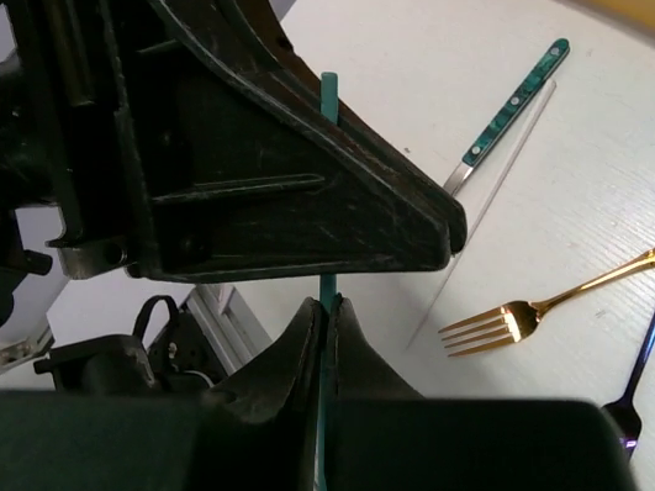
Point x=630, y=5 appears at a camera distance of 322 mm.
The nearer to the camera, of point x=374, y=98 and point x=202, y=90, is point x=202, y=90.
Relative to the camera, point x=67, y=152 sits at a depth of 133 mm.
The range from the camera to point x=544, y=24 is 371 mm.
